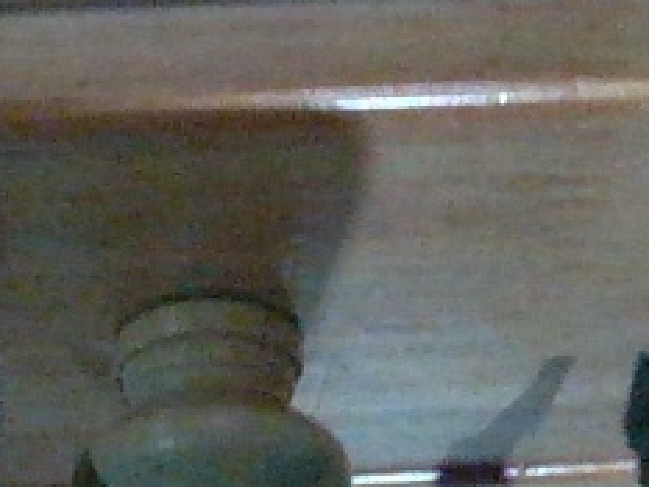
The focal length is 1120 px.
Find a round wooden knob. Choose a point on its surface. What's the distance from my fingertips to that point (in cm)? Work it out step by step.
Where the fingertips would meet: pixel (305, 392), depth ~ 10.2 cm
Round wooden knob: pixel (218, 477), depth ~ 9.5 cm
Forward = object depth - fingertip depth = 9.5 - 10.2 = -0.7 cm
Right of the fingertips ~ -0.8 cm
Down from the fingertips ~ 0.6 cm
Total distance = sqrt(forward**2 + right**2 + down**2) = sqrt((-0.7)**2 + (-0.8)**2 + 0.6**2) = 1.2 cm
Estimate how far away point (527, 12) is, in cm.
7.7
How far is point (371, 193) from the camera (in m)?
0.092
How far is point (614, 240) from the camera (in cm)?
9.8
